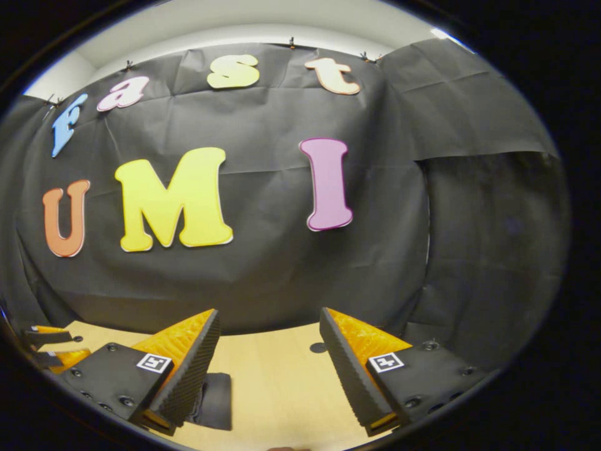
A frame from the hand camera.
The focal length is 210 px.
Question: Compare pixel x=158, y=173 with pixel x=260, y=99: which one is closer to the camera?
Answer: pixel x=158, y=173

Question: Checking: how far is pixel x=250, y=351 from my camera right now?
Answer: approx. 497 mm

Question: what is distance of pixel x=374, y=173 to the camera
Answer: approx. 682 mm

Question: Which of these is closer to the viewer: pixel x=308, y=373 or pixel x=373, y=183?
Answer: pixel x=308, y=373

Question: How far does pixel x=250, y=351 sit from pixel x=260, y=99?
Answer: approx. 967 mm

